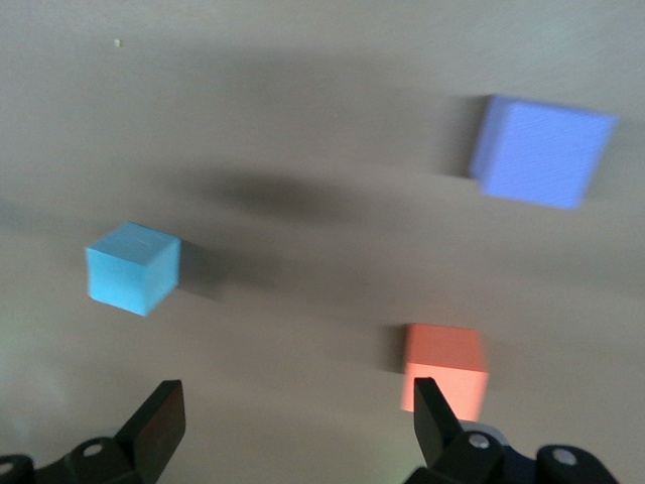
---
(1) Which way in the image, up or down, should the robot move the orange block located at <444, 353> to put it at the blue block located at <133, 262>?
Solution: up
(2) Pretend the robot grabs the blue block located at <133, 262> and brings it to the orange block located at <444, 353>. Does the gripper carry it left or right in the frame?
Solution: right
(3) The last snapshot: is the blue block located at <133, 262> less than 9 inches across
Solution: yes
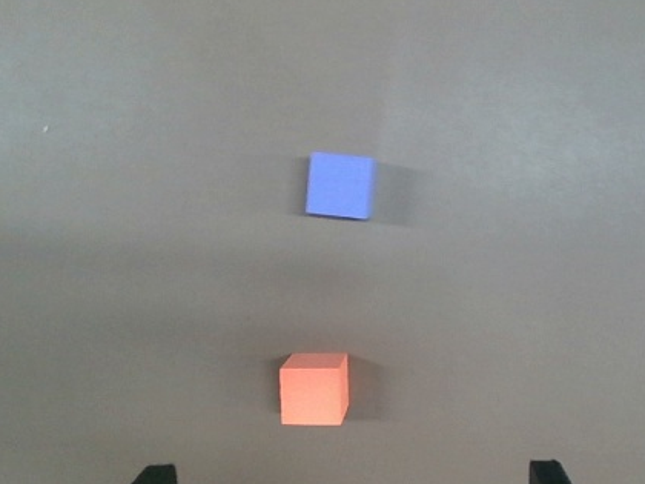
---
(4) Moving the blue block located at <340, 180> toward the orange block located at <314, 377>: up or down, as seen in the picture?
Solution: down
